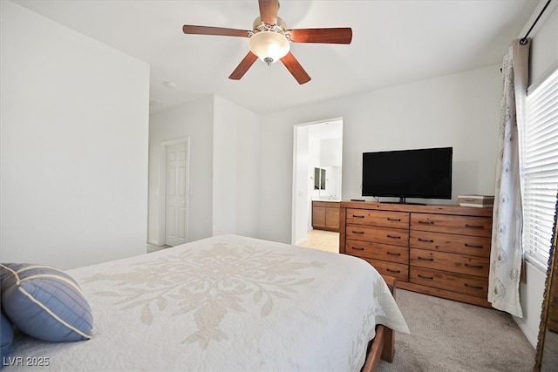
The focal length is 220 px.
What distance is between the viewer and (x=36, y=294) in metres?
0.64

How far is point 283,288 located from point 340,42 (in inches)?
70.7

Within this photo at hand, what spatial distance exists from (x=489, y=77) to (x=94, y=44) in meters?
4.54

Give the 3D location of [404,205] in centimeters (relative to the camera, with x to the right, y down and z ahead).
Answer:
(155, 24, 278)

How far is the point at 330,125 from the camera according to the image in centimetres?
535

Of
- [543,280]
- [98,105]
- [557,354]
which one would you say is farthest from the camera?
[98,105]

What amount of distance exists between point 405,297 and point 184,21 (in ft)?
12.0

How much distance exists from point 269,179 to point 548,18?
3.84m

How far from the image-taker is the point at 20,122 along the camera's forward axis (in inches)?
76.2

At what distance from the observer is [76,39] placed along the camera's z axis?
2.28m

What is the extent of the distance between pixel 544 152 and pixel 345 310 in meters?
2.11

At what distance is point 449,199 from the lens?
112 inches

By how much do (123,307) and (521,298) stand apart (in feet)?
9.91

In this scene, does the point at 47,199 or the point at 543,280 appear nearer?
the point at 543,280

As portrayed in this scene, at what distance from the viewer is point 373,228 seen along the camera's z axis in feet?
9.71

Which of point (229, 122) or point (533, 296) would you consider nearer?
point (533, 296)

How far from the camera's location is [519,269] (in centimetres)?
196

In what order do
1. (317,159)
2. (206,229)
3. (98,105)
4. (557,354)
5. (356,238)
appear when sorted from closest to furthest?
(557,354), (98,105), (356,238), (206,229), (317,159)

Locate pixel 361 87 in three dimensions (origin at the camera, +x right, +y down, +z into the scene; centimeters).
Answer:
(124, -149, 340)

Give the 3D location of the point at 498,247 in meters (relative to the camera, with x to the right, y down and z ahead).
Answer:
(2.01, 0.57, 2.06)

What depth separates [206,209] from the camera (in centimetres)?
380

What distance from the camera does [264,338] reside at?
2.43ft
